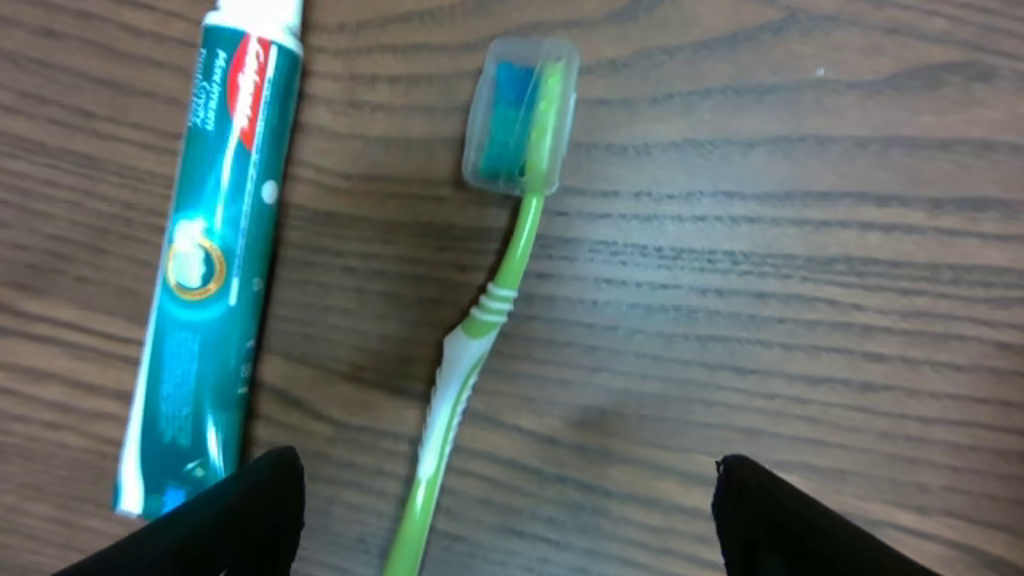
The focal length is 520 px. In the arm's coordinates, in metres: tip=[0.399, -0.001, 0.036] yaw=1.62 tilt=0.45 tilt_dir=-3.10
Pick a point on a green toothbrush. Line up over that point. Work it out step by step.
Green toothbrush: pixel (496, 303)
Going straight down, the gripper lands at: (510, 416)
Offset right in the image ≈ -0.004 m
Offset up in the image ≈ 0.030 m
Image right, in the arm's axes = (cos(yaw), sin(yaw)) = (cos(1.62), sin(1.62)) = (-0.049, 0.999)
Image up, in the arm's axes = (-sin(yaw), cos(yaw)) = (-0.999, -0.049)
Move = offset right × image right + offset up × image up = -0.004 × (-0.049, 0.999) + 0.030 × (-0.999, -0.049) = (-0.030, -0.005) m
New position = tip + move = (0.399, -0.001) + (-0.030, -0.005) = (0.369, -0.006) m
Length of the move = √((-0.030)² + (-0.005)²) = 0.030 m
Lined up already (within 0.02 m)? 0.030 ≥ 0.02, so no
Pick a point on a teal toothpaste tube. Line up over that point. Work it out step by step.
Teal toothpaste tube: pixel (208, 272)
Going straight down, the gripper lands at: (510, 416)
Offset right in the image ≈ -0.070 m
Offset up in the image ≈ 0.038 m
Image right, in the arm's axes = (cos(yaw), sin(yaw)) = (cos(1.62), sin(1.62)) = (-0.049, 0.999)
Image up, in the arm's axes = (-sin(yaw), cos(yaw)) = (-0.999, -0.049)
Move = offset right × image right + offset up × image up = -0.070 × (-0.049, 0.999) + 0.038 × (-0.999, -0.049) = (-0.035, -0.072) m
New position = tip + move = (0.399, -0.001) + (-0.035, -0.072) = (0.364, -0.073) m
Length of the move = √((-0.035)² + (-0.072)²) = 0.080 m
Lined up already (within 0.02 m)? 0.080 ≥ 0.02, so no
